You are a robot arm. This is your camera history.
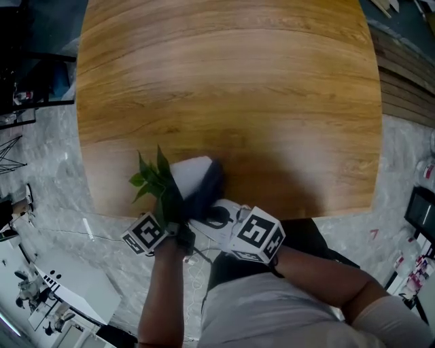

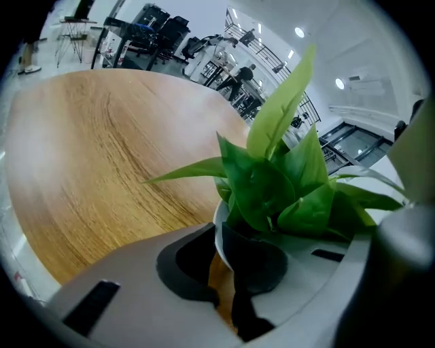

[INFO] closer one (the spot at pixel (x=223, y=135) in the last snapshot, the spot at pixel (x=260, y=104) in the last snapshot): the spot at pixel (x=223, y=135) in the last snapshot
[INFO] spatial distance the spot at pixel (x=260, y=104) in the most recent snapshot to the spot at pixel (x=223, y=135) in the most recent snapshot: 134.7 cm
